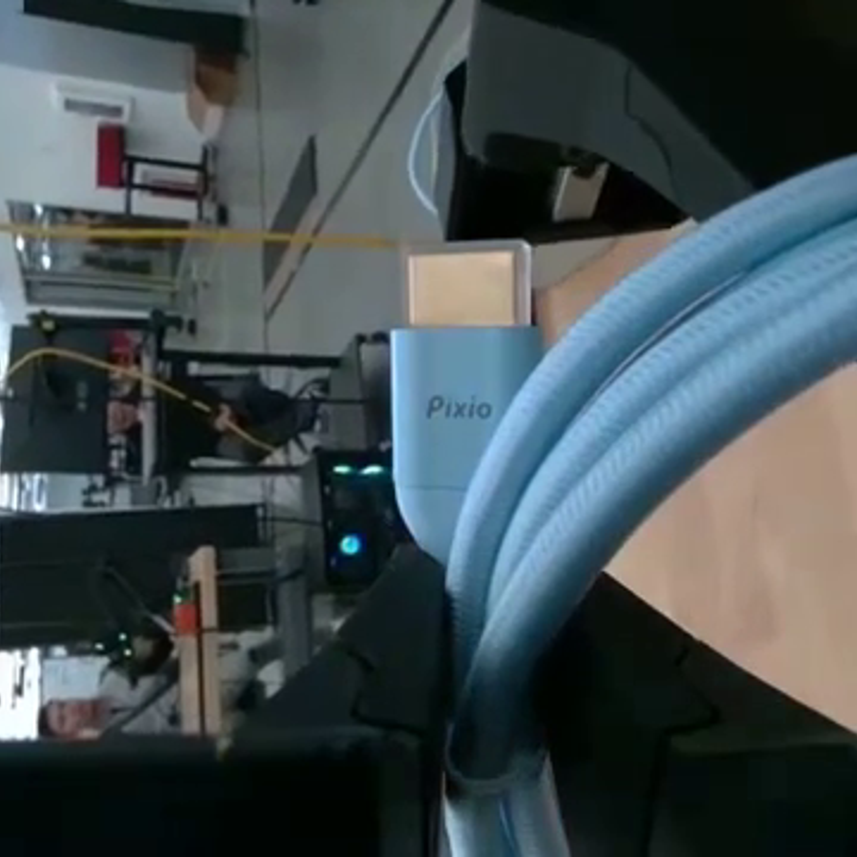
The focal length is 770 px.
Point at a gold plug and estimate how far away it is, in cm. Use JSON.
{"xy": [463, 289], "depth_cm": 10.0}
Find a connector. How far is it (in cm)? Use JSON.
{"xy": [460, 429], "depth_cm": 9.7}
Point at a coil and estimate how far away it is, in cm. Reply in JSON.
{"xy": [529, 593], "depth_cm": 7.7}
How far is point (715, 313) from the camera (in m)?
0.07
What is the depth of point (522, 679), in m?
0.08
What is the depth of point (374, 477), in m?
2.66
